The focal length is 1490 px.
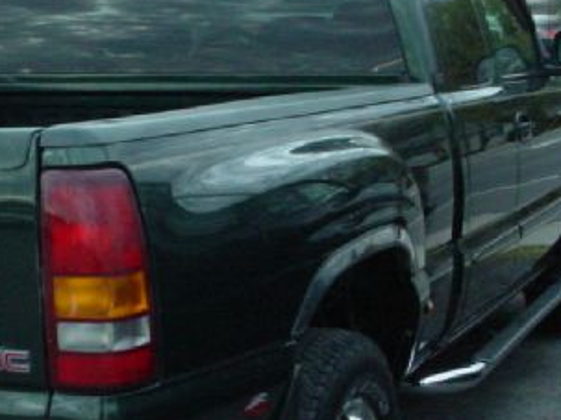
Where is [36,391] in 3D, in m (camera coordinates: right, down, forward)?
(-0.51, 0.38, 3.10)

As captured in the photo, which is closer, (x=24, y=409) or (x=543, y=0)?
(x=24, y=409)

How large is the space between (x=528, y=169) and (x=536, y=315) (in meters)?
0.64

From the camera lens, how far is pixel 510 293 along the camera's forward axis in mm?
6246

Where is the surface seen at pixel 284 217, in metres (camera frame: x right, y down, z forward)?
(0.01, 0.02, 3.58)

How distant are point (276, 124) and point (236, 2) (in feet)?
4.60

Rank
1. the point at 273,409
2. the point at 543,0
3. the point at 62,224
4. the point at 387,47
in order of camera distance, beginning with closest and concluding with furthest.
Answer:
the point at 62,224, the point at 273,409, the point at 387,47, the point at 543,0

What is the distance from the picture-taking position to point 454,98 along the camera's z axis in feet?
16.5

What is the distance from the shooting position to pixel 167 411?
10.5ft

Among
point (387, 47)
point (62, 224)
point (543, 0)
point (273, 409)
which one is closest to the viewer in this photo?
point (62, 224)

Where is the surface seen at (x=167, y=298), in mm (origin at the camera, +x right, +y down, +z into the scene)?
(-242, 190, 3181)

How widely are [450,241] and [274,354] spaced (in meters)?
1.54

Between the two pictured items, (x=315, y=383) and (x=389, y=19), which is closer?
(x=315, y=383)

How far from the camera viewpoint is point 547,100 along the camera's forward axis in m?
6.31

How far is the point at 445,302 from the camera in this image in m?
5.06

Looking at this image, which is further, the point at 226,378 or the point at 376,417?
the point at 376,417

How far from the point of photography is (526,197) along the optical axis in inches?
237

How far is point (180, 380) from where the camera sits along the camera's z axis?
10.6 ft

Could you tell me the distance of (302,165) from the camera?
12.2 feet

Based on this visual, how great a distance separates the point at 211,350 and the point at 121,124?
0.55m

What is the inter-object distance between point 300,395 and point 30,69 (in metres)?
2.11

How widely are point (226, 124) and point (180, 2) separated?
1.68 m

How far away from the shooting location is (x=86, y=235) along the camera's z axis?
303 cm
